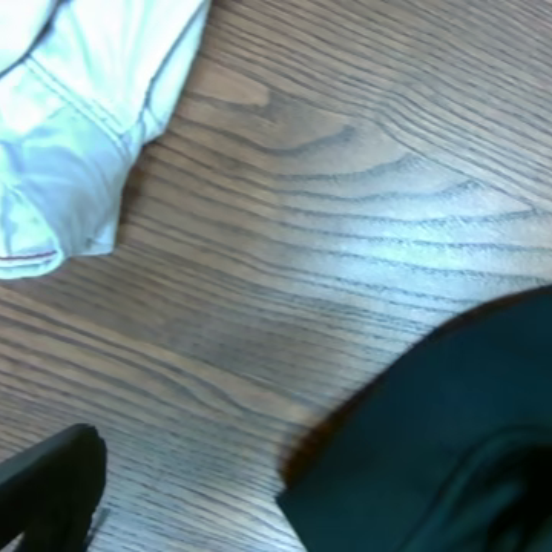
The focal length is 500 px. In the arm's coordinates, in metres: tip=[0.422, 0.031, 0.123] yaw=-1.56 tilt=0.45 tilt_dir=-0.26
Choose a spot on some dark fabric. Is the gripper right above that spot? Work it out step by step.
Dark fabric: pixel (434, 476)
Spot straight below the gripper: (304, 344)
Offset right in the picture ≈ 0.061 m
Offset up in the picture ≈ -0.062 m
Picture right, in the arm's axes = (cos(yaw), sin(yaw)) = (cos(-1.56), sin(-1.56)) = (0.011, -1.000)
Picture up, in the arm's axes = (-sin(yaw), cos(yaw)) = (1.000, 0.011)
Move = offset right × picture right + offset up × picture up = 0.061 × (0.011, -1.000) + (-0.062) × (1.000, 0.011) = (-0.061, -0.062) m
Goal = tip + move = (0.422, 0.031) + (-0.061, -0.062) = (0.361, -0.031) m
Distance to move = √((-0.061)² + (-0.062)²) = 0.087 m
Lined up (within 0.02 m)? 0.087 ≥ 0.02, so no
